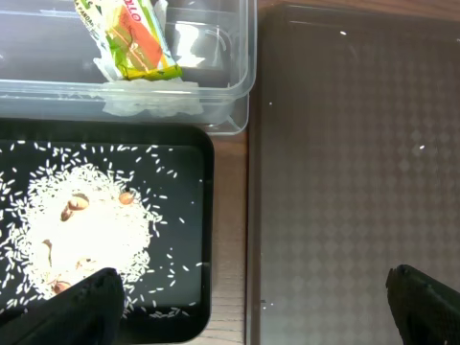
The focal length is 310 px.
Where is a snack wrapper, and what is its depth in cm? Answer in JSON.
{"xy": [120, 20], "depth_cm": 25.0}
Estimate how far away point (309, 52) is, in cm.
35.5
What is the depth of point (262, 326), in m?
0.300
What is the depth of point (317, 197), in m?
0.328
